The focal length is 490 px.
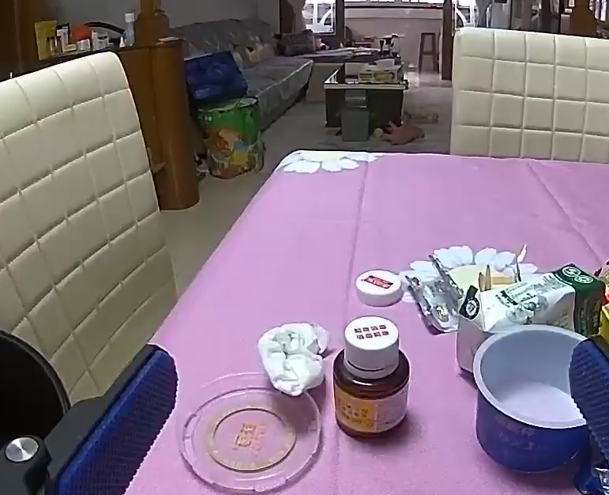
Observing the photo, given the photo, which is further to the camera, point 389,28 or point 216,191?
point 389,28

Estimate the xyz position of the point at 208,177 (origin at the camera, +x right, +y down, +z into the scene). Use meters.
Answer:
(-0.594, -0.417, 2.916)

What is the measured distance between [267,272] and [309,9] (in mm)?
5500

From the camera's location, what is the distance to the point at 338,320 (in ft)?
1.26

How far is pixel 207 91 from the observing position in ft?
9.03

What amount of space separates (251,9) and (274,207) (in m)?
5.44

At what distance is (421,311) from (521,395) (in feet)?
0.39

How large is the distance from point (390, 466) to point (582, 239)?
1.150 feet

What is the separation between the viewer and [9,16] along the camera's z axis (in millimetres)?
2069

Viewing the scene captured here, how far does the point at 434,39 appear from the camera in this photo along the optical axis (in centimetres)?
497.8

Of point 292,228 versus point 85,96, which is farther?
point 85,96

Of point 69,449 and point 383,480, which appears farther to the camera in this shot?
point 383,480

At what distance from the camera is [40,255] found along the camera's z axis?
1.696ft

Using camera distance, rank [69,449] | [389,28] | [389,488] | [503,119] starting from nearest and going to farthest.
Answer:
[69,449]
[389,488]
[503,119]
[389,28]

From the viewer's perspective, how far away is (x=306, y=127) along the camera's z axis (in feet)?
12.12

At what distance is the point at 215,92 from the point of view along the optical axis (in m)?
2.79

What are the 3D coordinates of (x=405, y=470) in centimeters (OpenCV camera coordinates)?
(5.3, 12.7, 25.0)

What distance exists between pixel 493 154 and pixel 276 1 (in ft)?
17.30

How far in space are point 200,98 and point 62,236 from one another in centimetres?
235.8

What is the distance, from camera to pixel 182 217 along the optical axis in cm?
244.5

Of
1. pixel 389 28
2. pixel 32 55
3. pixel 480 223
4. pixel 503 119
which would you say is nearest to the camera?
pixel 480 223

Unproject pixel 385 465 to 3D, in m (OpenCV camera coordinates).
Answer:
(0.043, 0.125, 0.256)

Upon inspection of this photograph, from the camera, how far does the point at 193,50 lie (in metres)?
3.73
